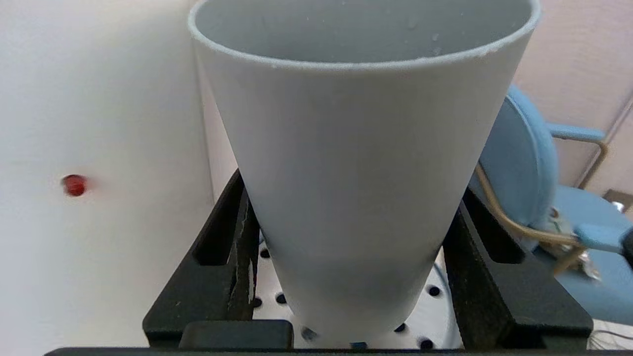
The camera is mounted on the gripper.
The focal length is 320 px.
What is the distance between the camera and the surface at 113,157? Roughly is fine.

4 inches

Which sits in front relative to the camera, the surface at 104,138 or the surface at 599,218?

The surface at 104,138

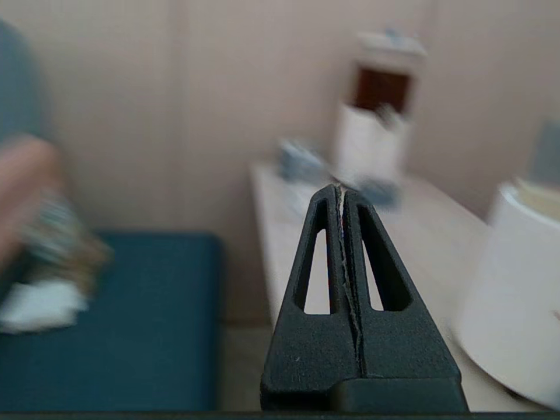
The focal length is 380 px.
What is the distance between the camera and the surface at 95,366? Roughly is fine.

33 inches

Which sits in front relative to the camera, the surface at 33,210 or the surface at 325,113?

The surface at 33,210

